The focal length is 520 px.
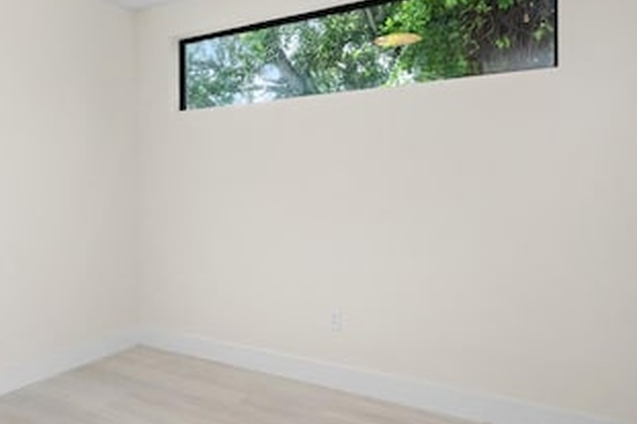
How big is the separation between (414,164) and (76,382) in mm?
2465

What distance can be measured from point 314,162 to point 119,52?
5.92 ft

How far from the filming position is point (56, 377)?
10.4ft

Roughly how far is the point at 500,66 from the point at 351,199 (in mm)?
1054

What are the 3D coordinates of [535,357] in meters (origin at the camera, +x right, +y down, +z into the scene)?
(1.01, 0.71, 2.91)

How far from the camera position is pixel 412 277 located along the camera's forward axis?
313 centimetres

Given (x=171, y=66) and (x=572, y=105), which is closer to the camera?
(x=572, y=105)

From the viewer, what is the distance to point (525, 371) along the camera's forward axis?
2931 millimetres

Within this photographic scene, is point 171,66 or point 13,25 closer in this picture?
point 13,25

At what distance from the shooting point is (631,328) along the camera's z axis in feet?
9.09

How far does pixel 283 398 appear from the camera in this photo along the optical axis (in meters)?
3.12

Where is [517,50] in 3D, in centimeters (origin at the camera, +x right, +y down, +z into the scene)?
(98, -85, 295)

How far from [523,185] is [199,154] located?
6.72 feet

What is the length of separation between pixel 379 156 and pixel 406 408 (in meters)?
1.42

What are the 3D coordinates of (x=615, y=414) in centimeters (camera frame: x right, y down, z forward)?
(130, 92, 280)

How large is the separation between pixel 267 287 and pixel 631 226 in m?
1.96

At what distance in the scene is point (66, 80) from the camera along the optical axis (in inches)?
128

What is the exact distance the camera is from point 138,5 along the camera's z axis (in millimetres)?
3743

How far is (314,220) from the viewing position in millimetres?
3356

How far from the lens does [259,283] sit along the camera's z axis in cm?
355

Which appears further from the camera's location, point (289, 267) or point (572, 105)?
point (289, 267)
